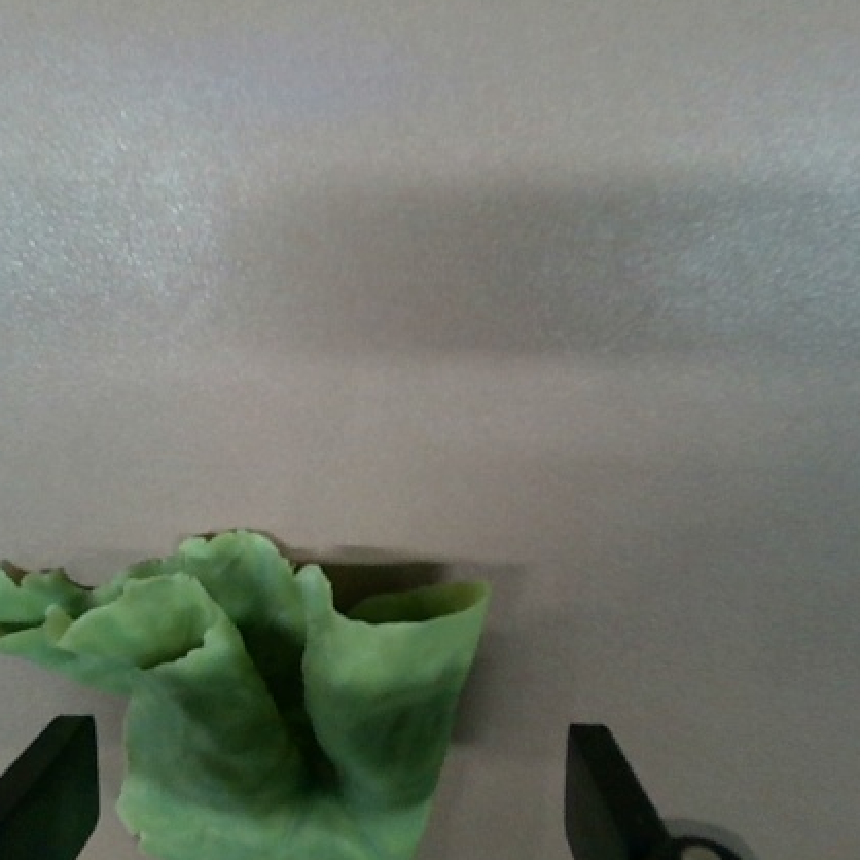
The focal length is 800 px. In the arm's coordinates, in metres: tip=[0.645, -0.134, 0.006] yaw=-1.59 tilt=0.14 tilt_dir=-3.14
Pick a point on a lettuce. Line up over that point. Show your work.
Lettuce: pixel (276, 737)
Where the gripper would land: (332, 760)
Gap right in the image ≈ -0.010 m
Gap up in the image ≈ 0.011 m
Image right, in the arm's axes = (cos(yaw), sin(yaw)) = (cos(-1.59), sin(-1.59)) = (-0.019, -1.000)
Image up, in the arm's axes = (-sin(yaw), cos(yaw)) = (1.000, -0.019)
Move = gap right × image right + gap up × image up = -0.010 × (-0.019, -1.000) + 0.011 × (1.000, -0.019) = (0.011, 0.010) m
Goal = tip + move = (0.645, -0.134) + (0.011, 0.010) = (0.656, -0.124) m
Distance to move = √(0.011² + 0.010²) = 0.015 m
Lined up already (within 0.02 m)? 0.015 < 0.02, so yes
